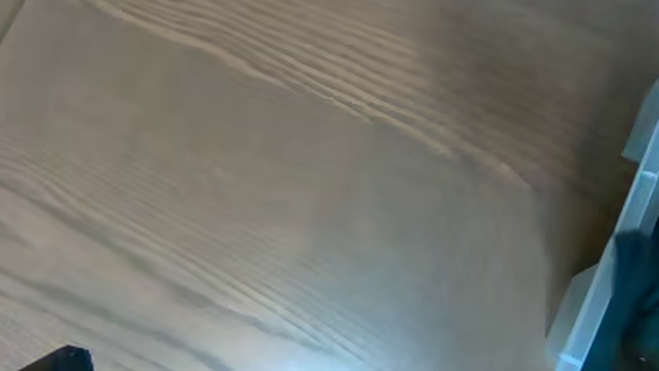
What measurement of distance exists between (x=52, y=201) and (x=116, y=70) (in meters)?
0.136

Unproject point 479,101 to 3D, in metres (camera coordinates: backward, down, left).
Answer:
(-0.442, -0.070, -0.124)

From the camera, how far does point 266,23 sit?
48.7 cm

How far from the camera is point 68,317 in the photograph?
0.469m

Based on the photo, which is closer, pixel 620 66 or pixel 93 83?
pixel 620 66

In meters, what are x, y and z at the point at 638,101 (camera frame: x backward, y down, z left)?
(-0.420, -0.067, -0.246)

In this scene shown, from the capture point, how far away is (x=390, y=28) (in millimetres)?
467

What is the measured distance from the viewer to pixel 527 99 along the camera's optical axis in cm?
43.6

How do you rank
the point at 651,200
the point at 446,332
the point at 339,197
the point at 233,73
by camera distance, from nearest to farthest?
the point at 651,200
the point at 446,332
the point at 339,197
the point at 233,73

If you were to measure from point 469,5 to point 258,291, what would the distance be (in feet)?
0.990

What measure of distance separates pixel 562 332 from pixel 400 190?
16.2 cm

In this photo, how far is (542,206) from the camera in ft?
1.373

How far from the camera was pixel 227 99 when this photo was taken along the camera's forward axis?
1.578 ft

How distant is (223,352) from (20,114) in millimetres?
302

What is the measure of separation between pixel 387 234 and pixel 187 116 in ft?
0.684

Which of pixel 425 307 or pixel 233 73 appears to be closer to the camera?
pixel 425 307

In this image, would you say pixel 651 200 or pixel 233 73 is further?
pixel 233 73

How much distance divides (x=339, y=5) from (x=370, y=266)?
0.232 meters

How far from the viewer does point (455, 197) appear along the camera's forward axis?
43.2cm

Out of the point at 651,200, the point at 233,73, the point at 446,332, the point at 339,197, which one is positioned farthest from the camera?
the point at 233,73

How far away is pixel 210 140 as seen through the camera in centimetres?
47.6

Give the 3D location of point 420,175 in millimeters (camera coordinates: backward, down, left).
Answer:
(-439, -8, -74)

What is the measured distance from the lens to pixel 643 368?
7.8 centimetres
